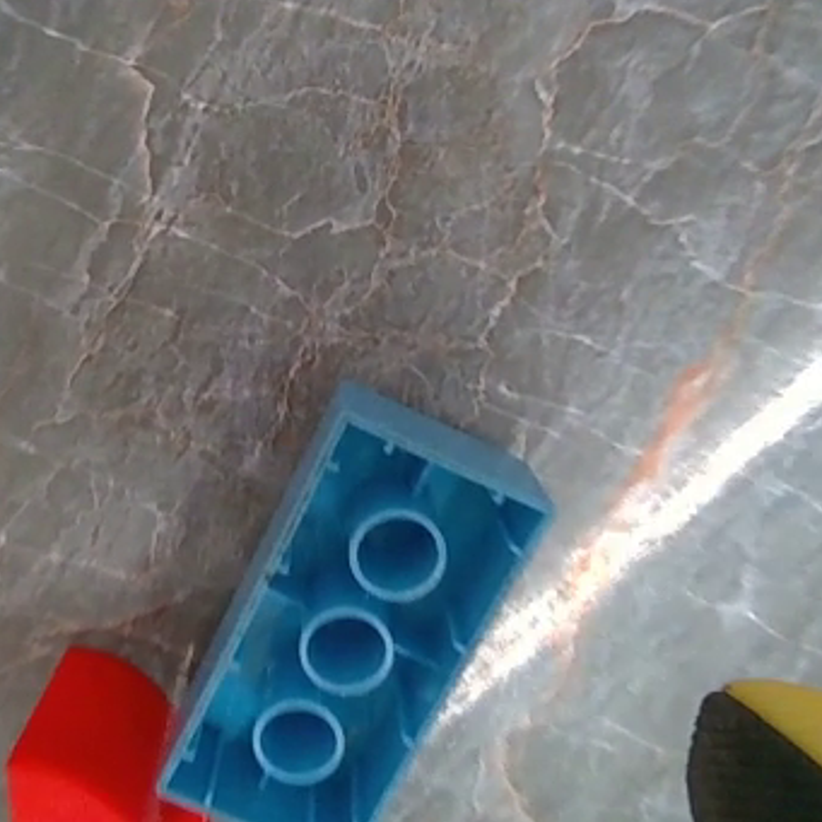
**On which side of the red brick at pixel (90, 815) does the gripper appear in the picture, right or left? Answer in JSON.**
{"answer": "right"}

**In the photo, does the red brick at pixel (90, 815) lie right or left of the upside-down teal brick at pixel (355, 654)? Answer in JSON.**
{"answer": "left"}

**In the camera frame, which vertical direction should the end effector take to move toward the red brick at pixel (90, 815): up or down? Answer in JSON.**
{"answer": "down"}

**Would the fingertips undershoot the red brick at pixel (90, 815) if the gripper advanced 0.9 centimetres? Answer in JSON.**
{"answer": true}

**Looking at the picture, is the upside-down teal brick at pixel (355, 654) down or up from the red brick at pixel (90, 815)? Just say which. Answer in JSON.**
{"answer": "up"}

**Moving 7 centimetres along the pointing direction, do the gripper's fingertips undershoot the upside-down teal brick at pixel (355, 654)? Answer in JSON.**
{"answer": false}

